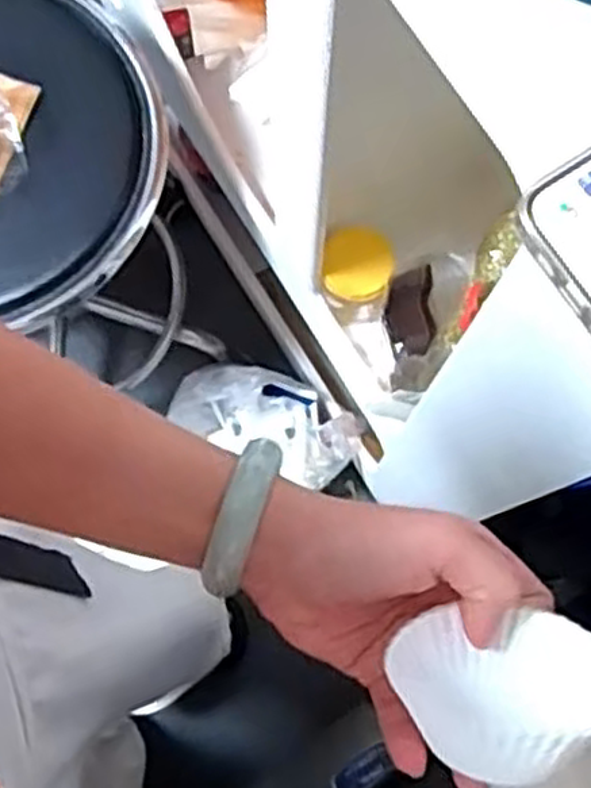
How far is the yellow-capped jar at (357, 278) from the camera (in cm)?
93.8
